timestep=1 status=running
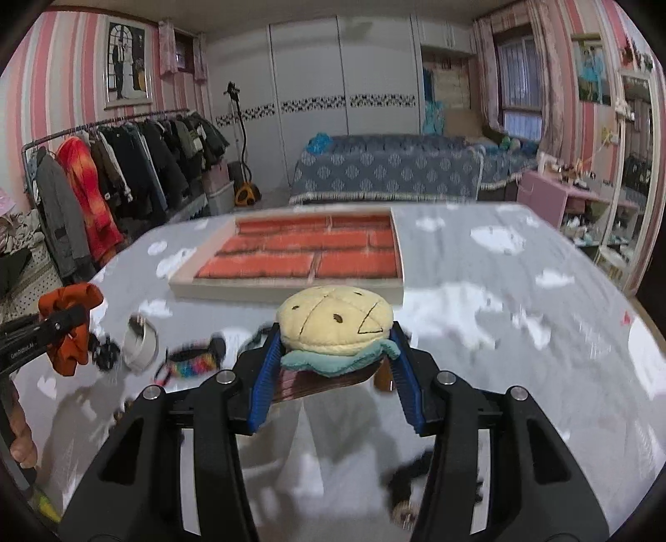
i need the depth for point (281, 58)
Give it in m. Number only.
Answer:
2.64
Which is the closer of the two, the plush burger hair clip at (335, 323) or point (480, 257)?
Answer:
plush burger hair clip at (335, 323)
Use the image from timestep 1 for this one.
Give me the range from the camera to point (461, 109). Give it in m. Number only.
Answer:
2.94
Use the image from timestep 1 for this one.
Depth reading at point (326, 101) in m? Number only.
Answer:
3.01
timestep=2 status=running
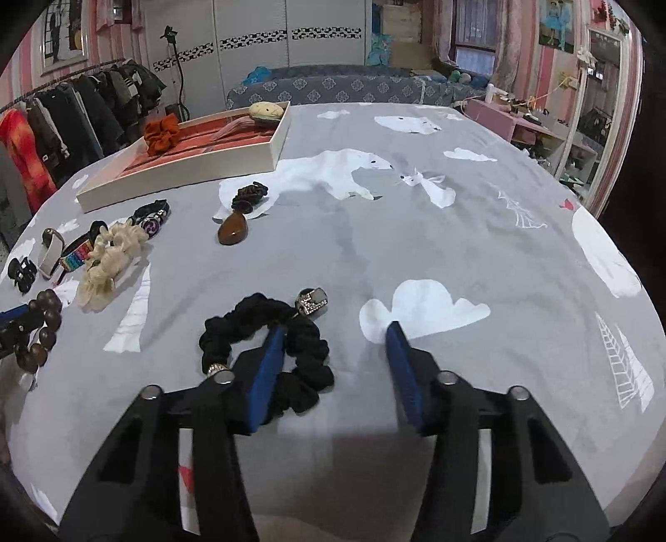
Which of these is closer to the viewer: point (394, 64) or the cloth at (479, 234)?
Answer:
cloth at (479, 234)
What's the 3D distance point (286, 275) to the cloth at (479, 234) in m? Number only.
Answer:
0.15
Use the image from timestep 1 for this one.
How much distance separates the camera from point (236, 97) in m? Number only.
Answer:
2.51
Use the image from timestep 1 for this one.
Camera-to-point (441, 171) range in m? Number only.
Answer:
1.55
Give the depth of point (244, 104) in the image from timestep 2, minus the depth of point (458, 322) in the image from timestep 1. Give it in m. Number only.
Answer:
1.05
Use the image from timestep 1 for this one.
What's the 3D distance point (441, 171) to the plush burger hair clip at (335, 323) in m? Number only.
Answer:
1.75
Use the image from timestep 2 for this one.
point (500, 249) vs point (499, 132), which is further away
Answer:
point (499, 132)
